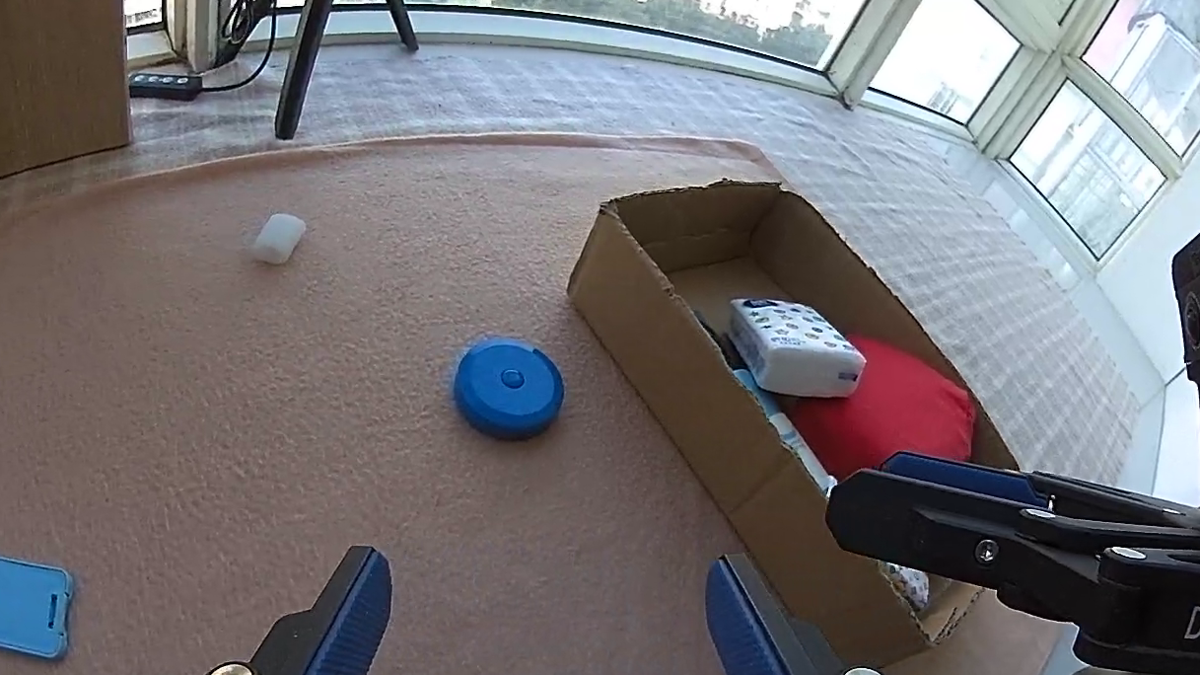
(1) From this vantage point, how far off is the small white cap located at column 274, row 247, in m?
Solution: 0.284 meters
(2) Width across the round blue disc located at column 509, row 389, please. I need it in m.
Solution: 0.049 meters
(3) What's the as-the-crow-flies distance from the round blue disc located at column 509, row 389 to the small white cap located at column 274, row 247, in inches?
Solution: 5.7 inches
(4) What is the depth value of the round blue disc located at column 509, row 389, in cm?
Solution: 27.1 centimeters
